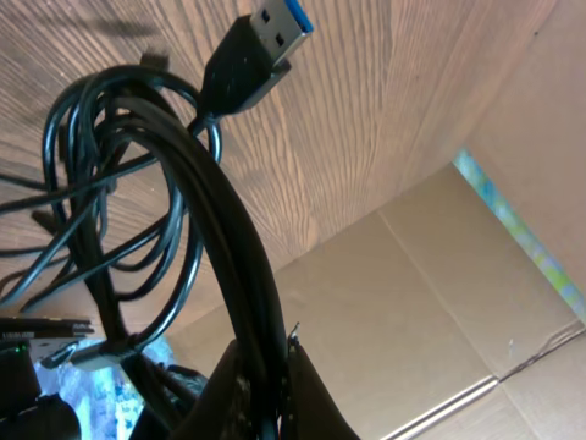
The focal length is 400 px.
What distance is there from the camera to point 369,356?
876mm

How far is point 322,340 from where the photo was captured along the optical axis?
2.943 ft

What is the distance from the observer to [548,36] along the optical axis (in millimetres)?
545

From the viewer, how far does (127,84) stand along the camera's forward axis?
0.125 meters

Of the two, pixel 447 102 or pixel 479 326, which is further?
pixel 479 326

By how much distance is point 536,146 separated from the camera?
0.692m

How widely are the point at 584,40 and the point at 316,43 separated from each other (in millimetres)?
402

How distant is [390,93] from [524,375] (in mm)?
692

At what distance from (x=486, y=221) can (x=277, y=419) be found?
94.8 cm

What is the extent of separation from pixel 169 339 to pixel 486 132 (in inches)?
32.84

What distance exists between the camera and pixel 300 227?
745 mm

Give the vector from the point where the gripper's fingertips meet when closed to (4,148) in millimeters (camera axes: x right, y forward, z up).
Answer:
(-170, 137, 78)

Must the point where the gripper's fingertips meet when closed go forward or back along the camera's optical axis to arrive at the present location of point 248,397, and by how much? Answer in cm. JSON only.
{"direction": "back", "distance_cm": 1.7}

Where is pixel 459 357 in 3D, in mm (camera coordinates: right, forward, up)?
(351, 851, -290)

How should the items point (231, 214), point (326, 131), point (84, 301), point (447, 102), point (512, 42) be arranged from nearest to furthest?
point (231, 214)
point (326, 131)
point (84, 301)
point (512, 42)
point (447, 102)

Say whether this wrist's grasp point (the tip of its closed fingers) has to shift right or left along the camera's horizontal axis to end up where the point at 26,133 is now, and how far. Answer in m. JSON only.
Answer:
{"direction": "left", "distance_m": 0.157}

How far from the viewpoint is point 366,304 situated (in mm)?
905

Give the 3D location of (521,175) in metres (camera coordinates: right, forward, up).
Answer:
(0.437, 0.777, 0.085)

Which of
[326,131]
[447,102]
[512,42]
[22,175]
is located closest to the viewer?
[22,175]

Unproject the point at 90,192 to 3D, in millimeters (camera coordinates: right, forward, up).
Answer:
(-75, 144, 10)

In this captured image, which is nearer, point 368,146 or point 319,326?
point 368,146

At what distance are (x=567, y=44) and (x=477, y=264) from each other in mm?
495

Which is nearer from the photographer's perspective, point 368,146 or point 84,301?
point 84,301

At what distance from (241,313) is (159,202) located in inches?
12.77

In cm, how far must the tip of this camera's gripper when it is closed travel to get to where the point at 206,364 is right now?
90.0

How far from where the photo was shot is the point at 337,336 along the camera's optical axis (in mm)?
895

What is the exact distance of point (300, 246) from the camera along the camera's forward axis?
2.819 ft
